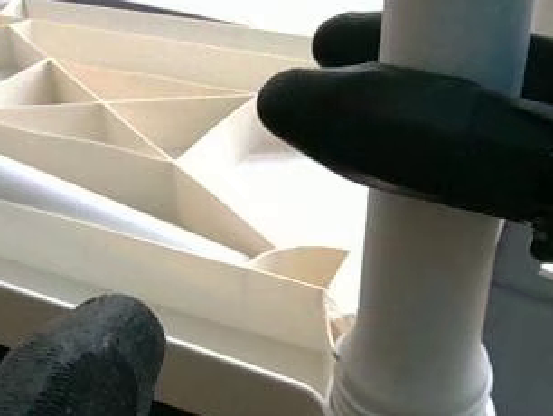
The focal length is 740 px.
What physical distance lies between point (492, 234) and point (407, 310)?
0.114 feet

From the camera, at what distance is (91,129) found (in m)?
0.45

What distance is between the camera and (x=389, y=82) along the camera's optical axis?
0.17 metres

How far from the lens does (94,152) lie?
1.276 ft

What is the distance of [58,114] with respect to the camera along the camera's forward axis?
43.7cm

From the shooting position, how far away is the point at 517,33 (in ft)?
0.57

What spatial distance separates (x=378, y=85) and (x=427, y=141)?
0.061ft

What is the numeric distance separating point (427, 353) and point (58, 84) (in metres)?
0.39

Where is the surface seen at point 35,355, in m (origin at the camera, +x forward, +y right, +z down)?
(0.078, -0.025, 0.015)

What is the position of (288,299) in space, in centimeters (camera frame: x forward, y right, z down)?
(28.3, 0.5, 3.5)

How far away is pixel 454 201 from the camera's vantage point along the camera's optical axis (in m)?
0.17

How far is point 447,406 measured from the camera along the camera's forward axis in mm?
235

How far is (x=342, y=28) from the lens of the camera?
0.727ft

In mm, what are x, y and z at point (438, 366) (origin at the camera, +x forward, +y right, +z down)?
(228, 51, 50)

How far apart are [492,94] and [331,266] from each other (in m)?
0.14

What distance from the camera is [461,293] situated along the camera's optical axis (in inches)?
8.48
